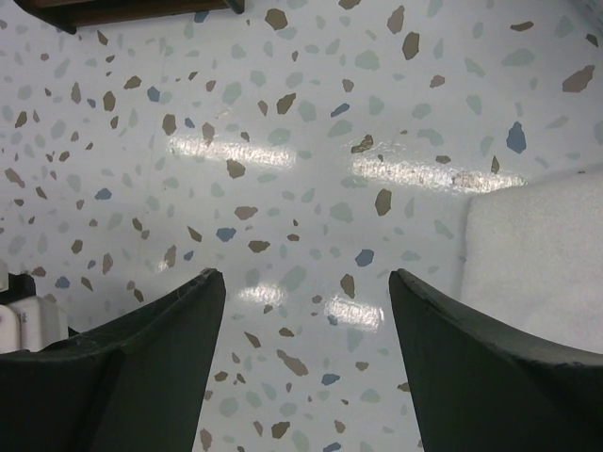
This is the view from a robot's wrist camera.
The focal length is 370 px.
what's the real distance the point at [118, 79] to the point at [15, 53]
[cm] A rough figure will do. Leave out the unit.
13

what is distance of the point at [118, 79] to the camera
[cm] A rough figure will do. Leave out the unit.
35

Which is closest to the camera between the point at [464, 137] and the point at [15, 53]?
point at [464, 137]

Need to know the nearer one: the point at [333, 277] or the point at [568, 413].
point at [568, 413]

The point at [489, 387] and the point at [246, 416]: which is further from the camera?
point at [246, 416]

